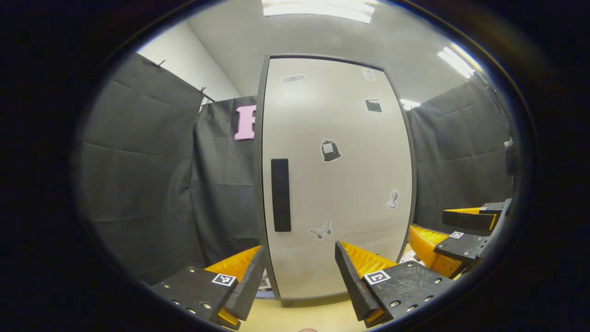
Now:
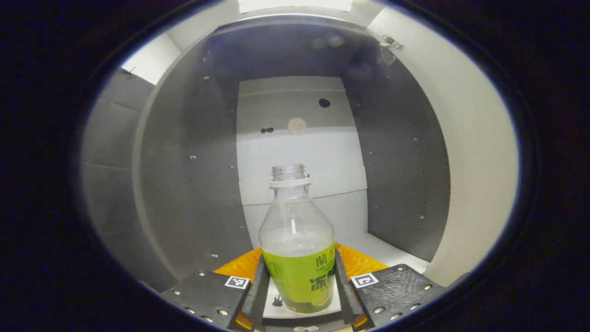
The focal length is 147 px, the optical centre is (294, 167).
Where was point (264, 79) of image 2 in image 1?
hidden
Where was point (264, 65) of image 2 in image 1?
hidden
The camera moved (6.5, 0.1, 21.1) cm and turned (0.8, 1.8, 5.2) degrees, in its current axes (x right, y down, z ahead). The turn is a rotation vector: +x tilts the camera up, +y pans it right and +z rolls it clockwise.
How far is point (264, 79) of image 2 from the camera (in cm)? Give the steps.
Same point in image 1: hidden, so can't triangulate
Depth by eye ≈ 43.2 cm
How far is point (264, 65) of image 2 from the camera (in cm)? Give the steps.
Same point in image 1: hidden, so can't triangulate
Depth by eye ≈ 34.6 cm
